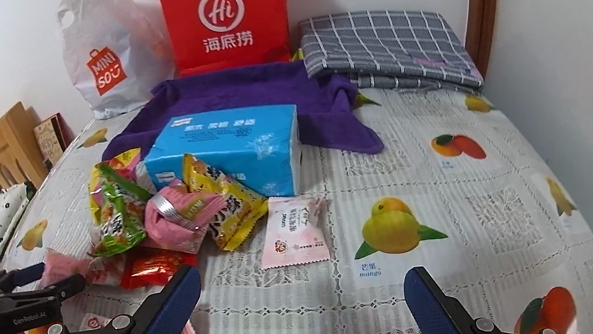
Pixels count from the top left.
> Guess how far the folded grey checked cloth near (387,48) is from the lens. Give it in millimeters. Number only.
425
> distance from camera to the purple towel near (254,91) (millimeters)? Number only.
435
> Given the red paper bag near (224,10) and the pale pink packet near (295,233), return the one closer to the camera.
pale pink packet
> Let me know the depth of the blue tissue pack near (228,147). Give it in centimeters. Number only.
23.0
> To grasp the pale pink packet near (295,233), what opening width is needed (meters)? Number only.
0.046
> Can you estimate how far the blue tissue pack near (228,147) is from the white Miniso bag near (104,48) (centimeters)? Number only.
41.8
